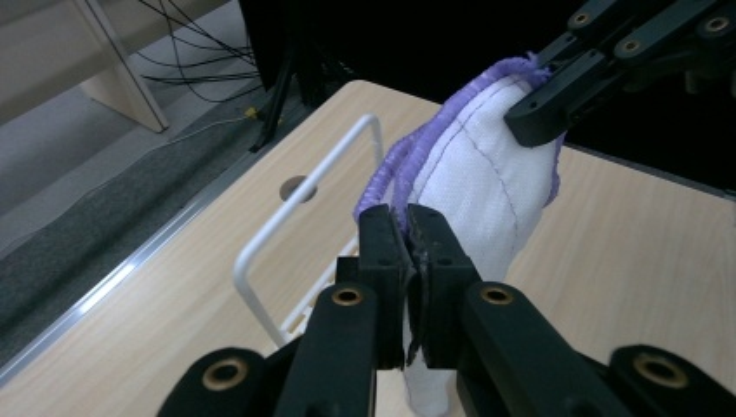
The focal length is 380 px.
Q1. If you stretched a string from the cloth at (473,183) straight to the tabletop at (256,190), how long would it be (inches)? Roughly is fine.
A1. 16

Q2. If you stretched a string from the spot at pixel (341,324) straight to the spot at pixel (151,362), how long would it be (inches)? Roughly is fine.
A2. 15

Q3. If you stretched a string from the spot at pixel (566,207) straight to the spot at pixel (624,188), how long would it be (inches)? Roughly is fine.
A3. 3

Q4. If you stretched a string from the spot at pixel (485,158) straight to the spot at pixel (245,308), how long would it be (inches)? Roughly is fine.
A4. 13

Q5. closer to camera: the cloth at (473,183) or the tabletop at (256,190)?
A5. cloth

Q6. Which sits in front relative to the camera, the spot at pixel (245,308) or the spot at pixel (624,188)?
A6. spot at pixel (245,308)

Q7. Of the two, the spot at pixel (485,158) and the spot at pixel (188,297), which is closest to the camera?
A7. spot at pixel (485,158)

